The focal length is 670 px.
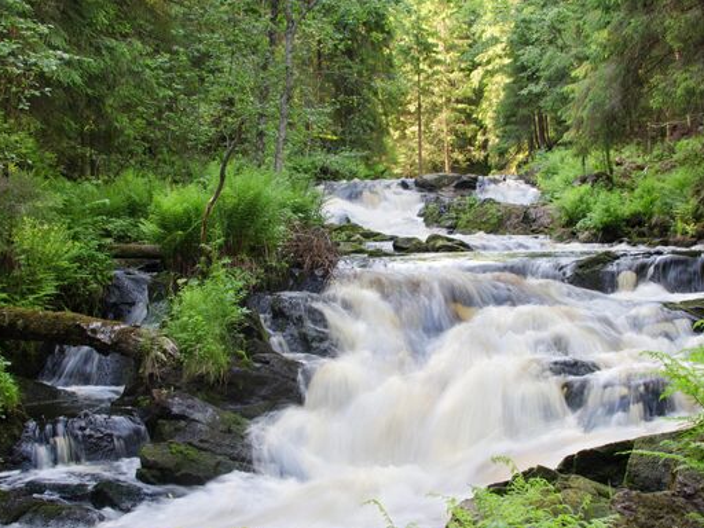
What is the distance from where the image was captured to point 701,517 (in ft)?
10.8

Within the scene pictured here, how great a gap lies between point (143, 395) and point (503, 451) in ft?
12.6

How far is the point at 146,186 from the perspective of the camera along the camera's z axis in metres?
12.5

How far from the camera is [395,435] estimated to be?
732 centimetres

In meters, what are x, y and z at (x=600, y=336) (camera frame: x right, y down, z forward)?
(3.41, 0.99, 9.03)

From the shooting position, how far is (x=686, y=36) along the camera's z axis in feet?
51.1

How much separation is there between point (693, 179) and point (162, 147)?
13.4 m

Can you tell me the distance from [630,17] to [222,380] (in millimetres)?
14847

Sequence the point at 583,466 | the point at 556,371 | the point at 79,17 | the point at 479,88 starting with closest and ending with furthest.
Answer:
1. the point at 583,466
2. the point at 556,371
3. the point at 79,17
4. the point at 479,88

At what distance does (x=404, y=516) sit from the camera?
5692 mm

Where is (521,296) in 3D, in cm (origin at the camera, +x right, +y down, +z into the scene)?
(277, 53, 1081)

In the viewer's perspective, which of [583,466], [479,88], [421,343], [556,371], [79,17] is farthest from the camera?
[479,88]

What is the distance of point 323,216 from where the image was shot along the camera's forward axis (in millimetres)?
12594

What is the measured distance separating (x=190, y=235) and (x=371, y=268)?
3.62 m

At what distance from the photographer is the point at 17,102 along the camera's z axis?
1109 cm

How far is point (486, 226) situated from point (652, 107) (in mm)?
6482

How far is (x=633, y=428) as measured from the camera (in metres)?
6.50

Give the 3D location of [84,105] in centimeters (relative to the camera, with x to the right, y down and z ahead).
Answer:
(-523, -311, 1373)

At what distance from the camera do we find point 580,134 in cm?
1829

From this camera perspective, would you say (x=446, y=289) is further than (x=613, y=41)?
No

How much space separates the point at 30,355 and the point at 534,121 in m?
31.1

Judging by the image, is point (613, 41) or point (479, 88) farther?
point (479, 88)
